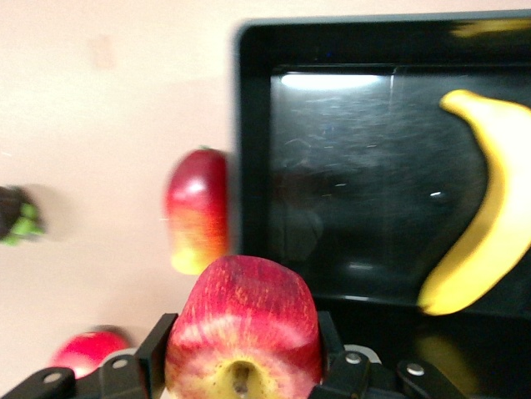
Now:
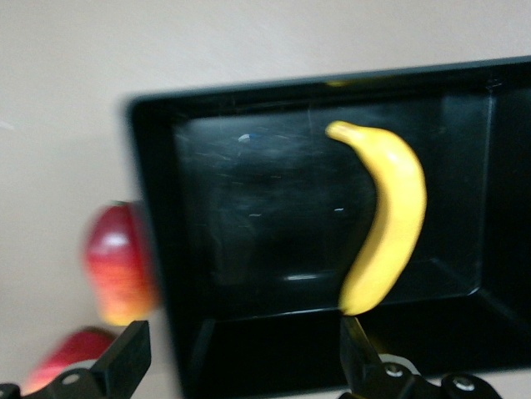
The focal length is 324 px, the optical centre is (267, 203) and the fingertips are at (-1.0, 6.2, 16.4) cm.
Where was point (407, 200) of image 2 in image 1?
out of view
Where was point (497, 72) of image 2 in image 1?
out of view
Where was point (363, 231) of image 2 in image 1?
[463, 223]
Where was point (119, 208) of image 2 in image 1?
[206, 153]
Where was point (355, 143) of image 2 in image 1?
[474, 117]
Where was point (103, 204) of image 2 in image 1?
[191, 149]
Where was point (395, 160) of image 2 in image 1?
[524, 140]
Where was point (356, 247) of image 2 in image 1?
[450, 239]
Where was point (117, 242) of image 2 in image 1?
[198, 187]
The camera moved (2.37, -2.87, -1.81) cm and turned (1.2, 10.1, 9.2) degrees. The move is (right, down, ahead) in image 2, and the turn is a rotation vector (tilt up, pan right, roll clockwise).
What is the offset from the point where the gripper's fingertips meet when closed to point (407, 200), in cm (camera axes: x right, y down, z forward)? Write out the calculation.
Match in image 1: out of view, so can't triangulate
Depth by eye ≈ 28.7 cm
Right of the camera = (x - centre x) * depth / focal length = (407 - 267) * 28.7 / 324 = 12.4 cm
Down from the camera = (y - centre y) * depth / focal length = (200 - 203) * 28.7 / 324 = -0.3 cm
From the fingertips = (right, down, depth) - fingertips = (12.4, -0.3, 28.7) - (-1.0, 6.2, 16.4) = (13.4, -6.5, 12.3) cm
Between the fingers? no
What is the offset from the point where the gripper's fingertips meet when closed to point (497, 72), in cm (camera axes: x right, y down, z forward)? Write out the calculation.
Match in image 1: out of view, so can't triangulate
Depth by eye ≈ 22.9 cm
Right of the camera ≈ 16.4 cm
Down from the camera ≈ -9.4 cm
From the fingertips = (right, down, depth) - fingertips = (16.4, -9.4, 22.9) - (-1.0, 6.2, 16.4) = (17.4, -15.6, 6.5) cm
Between the fingers? no
